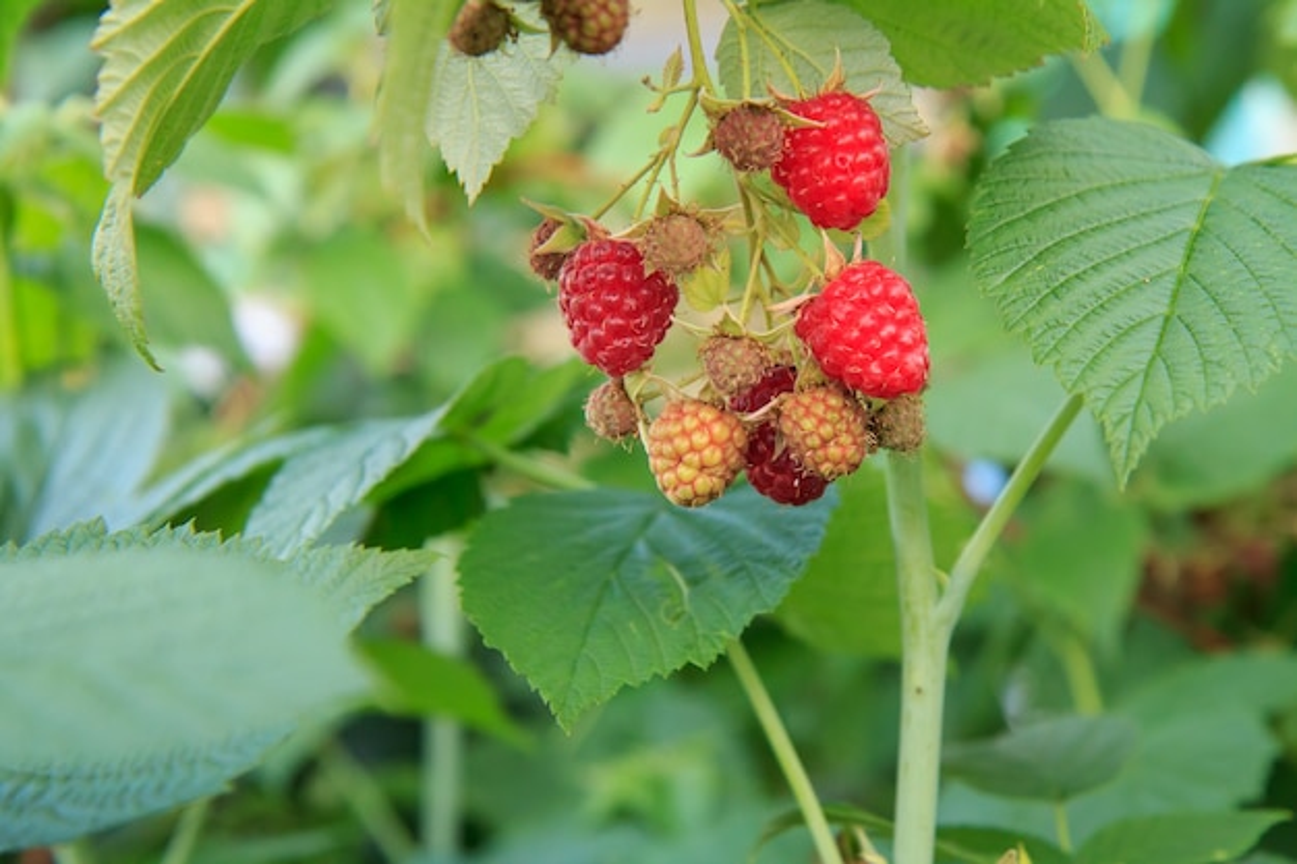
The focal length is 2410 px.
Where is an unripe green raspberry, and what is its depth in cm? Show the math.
Position in the image: (695, 452)
Endpoints: (684, 506), (705, 402)
Size in the image = √((705 - 684)² + (506 - 402)²) = 106 px
Real size ≈ 1.6 cm
Depth = focal length × real size / size in the image = 2410 × 1.6 / 106 = 36.4 cm
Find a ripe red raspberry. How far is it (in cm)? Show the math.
Position in the image: (773, 448)
Endpoints: (763, 376), (792, 504)
Size in the image = √((792 - 763)² + (504 - 376)²) = 131 px
Real size ≈ 2.0 cm
Depth = focal length × real size / size in the image = 2410 × 2.0 / 131 = 36.8 cm
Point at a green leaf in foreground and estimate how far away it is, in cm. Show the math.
Position in the image: (626, 583)
Endpoints: (469, 616), (817, 541)
Size in the image = √((817 - 469)² + (616 - 541)²) = 356 px
Real size ≈ 5.9 cm
Depth = focal length × real size / size in the image = 2410 × 5.9 / 356 = 39.9 cm
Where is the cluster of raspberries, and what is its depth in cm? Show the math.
Position in the image: (751, 376)
Endpoints: (697, 504), (833, 90)
Size in the image = √((833 - 697)² + (504 - 90)²) = 436 px
Real size ≈ 6.5 cm
Depth = focal length × real size / size in the image = 2410 × 6.5 / 436 = 35.9 cm
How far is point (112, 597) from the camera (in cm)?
27.6
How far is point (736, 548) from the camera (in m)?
0.404
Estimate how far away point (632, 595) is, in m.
0.398
